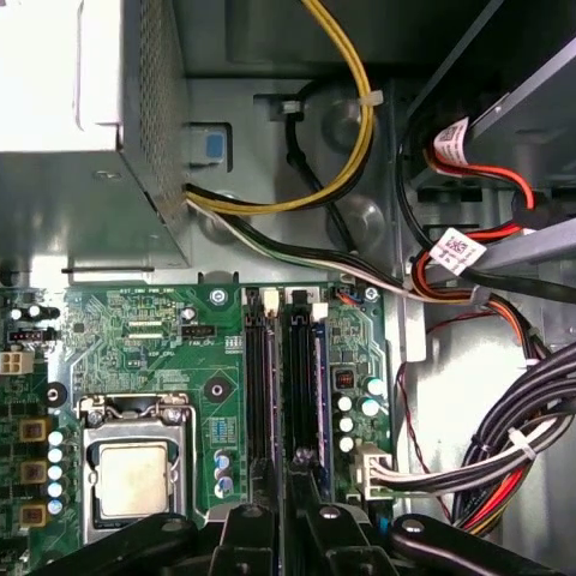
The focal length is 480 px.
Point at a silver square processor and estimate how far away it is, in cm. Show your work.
Pixel: (135, 468)
Opposite edges: (132, 443), (132, 516)
Apparent size = 516 - 443 = 73 px
Real size ≈ 3.2 cm
Distance = focal length · real size / apparent size = 480 · 3.2 / 73 = 21.0 cm
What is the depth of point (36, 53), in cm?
8.5
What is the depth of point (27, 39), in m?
0.09
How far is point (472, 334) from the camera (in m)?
0.24
